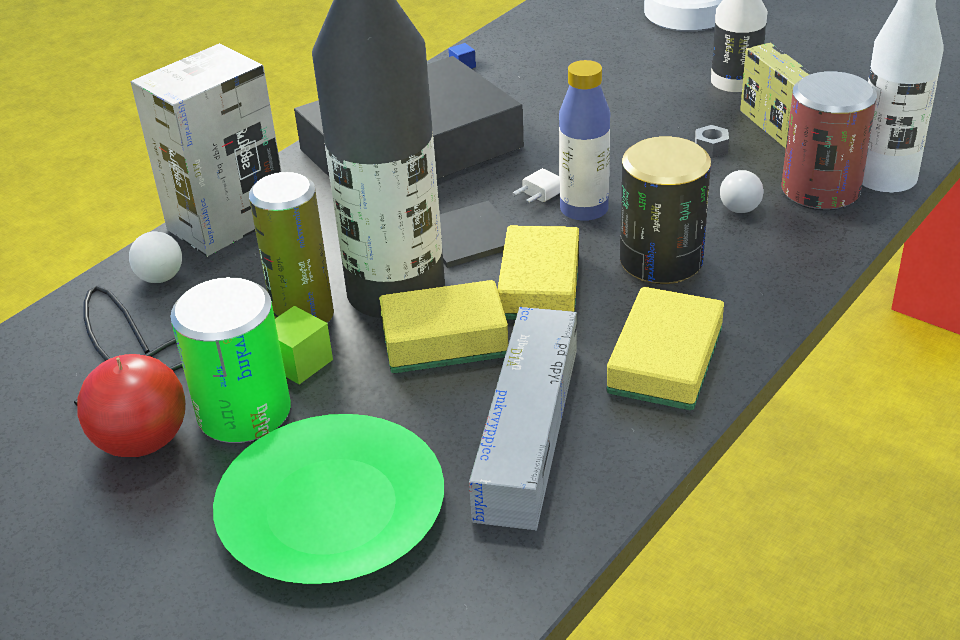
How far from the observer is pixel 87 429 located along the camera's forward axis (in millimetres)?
925

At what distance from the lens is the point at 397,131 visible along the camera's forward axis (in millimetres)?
969

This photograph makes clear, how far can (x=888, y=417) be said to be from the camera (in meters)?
2.252

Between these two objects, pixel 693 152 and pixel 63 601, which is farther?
pixel 693 152

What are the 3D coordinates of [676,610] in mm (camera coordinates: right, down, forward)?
(305, 450, 1941)

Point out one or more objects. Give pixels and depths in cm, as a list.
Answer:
- block (303, 343): 100.1 cm
- sponge (539, 269): 107.1 cm

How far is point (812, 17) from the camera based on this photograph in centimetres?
149.2

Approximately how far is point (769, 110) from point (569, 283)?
35.9 centimetres

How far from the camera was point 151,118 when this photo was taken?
1.108 metres

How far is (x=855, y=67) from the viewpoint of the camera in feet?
4.561

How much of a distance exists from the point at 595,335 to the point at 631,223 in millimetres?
104

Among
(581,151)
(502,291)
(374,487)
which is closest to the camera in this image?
(374,487)

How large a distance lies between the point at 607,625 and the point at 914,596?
0.479m

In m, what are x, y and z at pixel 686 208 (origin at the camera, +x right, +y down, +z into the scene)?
(0.173, -0.093, 1.047)

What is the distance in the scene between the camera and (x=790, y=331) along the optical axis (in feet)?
3.409

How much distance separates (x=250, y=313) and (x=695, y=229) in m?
0.390

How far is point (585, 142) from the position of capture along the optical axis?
1128 millimetres

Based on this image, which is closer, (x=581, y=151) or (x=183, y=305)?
(x=183, y=305)
